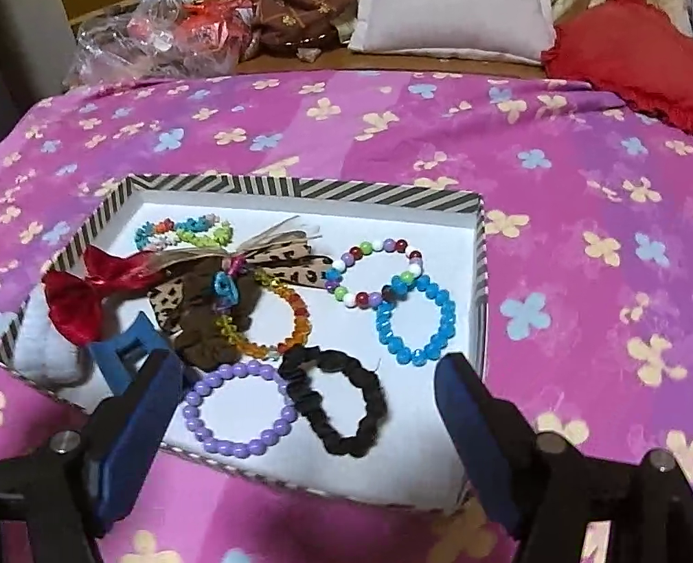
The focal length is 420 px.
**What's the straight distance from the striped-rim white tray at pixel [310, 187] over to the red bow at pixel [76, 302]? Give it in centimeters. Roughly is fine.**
Approximately 21 centimeters.

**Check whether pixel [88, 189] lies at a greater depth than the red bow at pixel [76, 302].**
Yes.

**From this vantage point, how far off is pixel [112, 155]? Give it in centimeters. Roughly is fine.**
Approximately 49 centimeters.

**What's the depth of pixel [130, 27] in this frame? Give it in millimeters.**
Approximately 747 millimeters.

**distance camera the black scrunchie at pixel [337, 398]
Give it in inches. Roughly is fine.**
Approximately 10 inches.

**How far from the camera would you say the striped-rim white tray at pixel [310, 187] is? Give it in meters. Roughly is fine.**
Approximately 0.34 meters.

